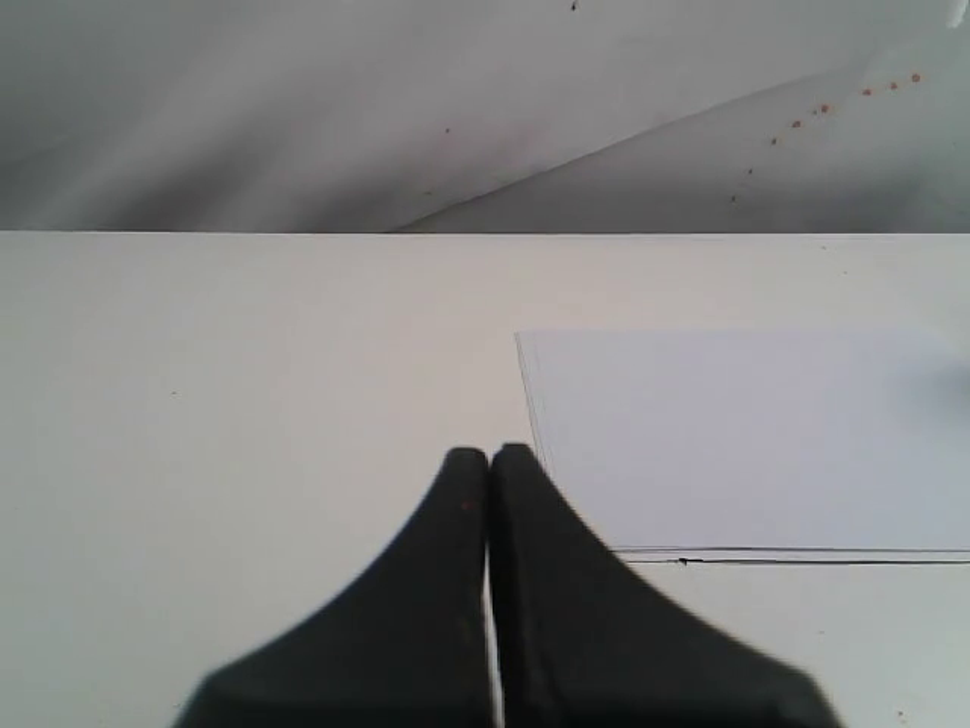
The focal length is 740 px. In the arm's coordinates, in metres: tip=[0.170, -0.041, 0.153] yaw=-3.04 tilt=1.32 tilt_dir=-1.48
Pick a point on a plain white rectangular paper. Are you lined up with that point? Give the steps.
Plain white rectangular paper: pixel (743, 439)
Spot straight below the gripper: below the image
Error right in the image: about 0.165 m
Error up in the image: about 0.255 m
Image right, in the arm's axes = (cos(yaw), sin(yaw)) = (cos(-3.04), sin(-3.04)) = (-0.995, -0.101)
Image up, in the arm's axes = (-sin(yaw), cos(yaw)) = (0.101, -0.995)
Move = error right * image right + error up * image up = 0.165 * (-0.995, -0.101) + 0.255 * (0.101, -0.995) = (-0.138, -0.270) m
New position = tip + move = (0.170, -0.041) + (-0.138, -0.270) = (0.032, -0.311) m
Distance to move = sqrt((-0.138)^2 + (-0.270)^2) = 0.303 m
Lined up (within 0.02 m)? 0.303 >= 0.02, so no
